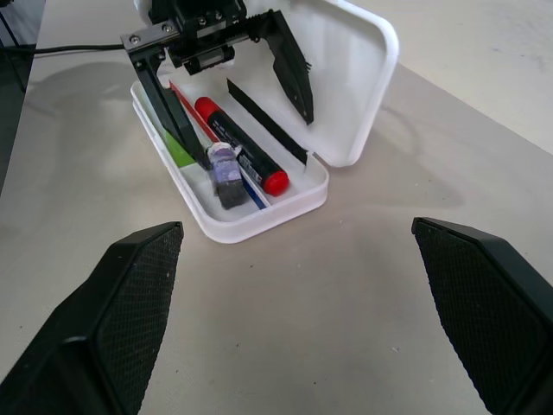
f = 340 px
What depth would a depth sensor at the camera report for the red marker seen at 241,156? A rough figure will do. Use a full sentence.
The camera is separated from the red marker seen at 241,156 by 22 centimeters.

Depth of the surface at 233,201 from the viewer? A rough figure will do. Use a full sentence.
In this image, the depth of the surface at 233,201 is roughly 20 centimeters.

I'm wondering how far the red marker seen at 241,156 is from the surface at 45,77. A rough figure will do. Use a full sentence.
A straight line from the surface at 45,77 to the red marker seen at 241,156 would be 23 centimeters long.

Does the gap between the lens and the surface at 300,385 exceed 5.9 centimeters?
Yes

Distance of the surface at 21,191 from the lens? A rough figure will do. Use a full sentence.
The camera depth at the surface at 21,191 is 22 centimeters.

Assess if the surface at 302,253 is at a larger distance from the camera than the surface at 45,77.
No

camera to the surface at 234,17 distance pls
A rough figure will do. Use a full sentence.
The surface at 234,17 has a depth from the camera of 20 centimeters.

